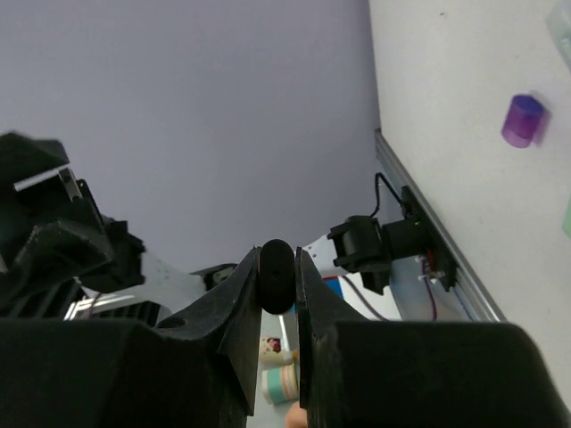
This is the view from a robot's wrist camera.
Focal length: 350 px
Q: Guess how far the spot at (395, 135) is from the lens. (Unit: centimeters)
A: Approximately 63 cm.
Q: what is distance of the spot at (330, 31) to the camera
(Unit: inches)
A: Approximately 25 in.
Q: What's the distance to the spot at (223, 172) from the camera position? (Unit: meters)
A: Approximately 0.81 m.
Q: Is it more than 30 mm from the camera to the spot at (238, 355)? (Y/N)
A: Y.
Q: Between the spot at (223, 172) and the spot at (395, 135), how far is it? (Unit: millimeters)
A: Approximately 392 mm.
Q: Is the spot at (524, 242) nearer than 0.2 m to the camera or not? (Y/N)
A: N.
